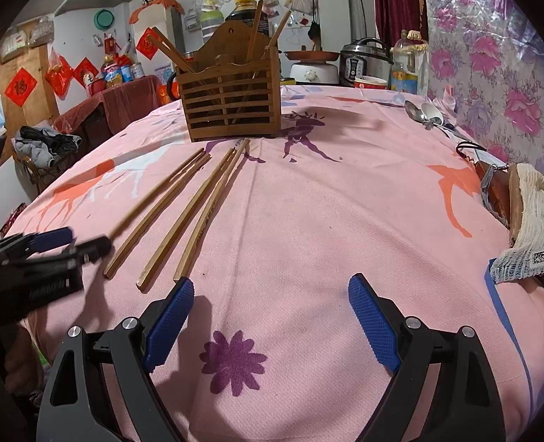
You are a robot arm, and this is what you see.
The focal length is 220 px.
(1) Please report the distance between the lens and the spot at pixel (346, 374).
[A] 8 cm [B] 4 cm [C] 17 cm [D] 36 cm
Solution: A
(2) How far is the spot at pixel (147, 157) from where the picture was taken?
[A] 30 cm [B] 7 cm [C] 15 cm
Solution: A
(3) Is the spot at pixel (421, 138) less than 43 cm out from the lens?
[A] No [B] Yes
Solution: B
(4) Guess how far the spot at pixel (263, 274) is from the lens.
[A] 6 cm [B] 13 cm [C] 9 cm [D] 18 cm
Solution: B
